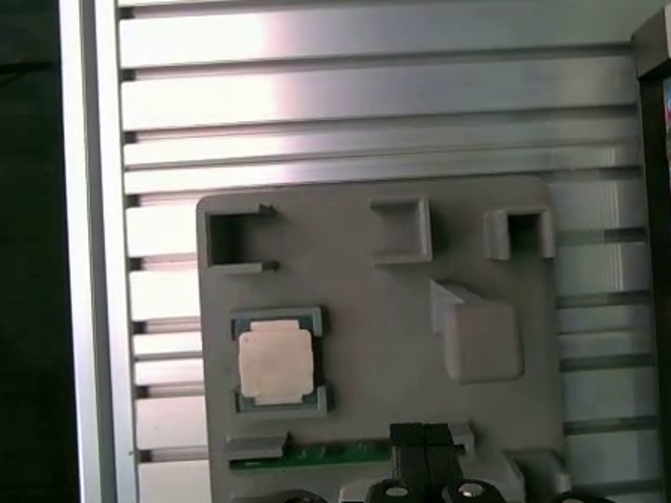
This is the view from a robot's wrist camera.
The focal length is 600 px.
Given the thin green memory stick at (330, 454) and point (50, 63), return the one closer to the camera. I'd say the thin green memory stick at (330, 454).
